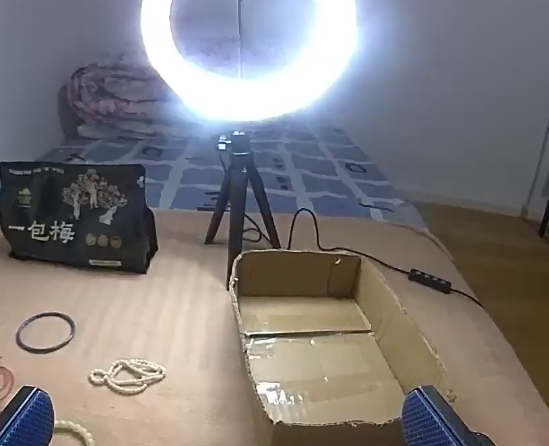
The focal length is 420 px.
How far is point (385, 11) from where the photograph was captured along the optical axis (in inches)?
62.27

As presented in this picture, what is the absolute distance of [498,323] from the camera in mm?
1111

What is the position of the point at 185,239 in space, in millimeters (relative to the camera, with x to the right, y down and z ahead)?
(-141, 25, 650)

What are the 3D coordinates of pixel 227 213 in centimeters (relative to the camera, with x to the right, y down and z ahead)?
(-8.6, -1.7, 76.1)

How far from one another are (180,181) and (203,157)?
8.05 inches

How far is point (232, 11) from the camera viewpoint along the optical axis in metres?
0.463

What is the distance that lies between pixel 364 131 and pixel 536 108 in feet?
3.165

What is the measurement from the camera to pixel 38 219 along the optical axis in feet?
1.716

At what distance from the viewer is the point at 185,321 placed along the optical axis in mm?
465

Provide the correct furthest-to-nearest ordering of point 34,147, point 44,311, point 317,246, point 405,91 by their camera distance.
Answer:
point 405,91 > point 34,147 > point 317,246 > point 44,311

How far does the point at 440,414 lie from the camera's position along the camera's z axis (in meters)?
0.090

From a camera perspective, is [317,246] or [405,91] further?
[405,91]

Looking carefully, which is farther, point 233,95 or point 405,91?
point 405,91

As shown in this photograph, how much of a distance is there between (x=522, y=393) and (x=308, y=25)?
502 mm

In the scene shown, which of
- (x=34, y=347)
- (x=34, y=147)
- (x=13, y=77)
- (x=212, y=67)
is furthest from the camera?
(x=34, y=147)

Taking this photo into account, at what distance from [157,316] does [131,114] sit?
94.9cm

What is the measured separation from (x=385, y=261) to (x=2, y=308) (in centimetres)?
57.0

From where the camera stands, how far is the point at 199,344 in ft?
1.406

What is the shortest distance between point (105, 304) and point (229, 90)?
1.009 feet

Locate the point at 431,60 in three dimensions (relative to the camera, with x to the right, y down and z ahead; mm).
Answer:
(716, -741, 1679)

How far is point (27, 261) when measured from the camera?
53.5cm

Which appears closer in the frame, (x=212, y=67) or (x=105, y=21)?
(x=212, y=67)

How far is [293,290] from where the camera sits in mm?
522
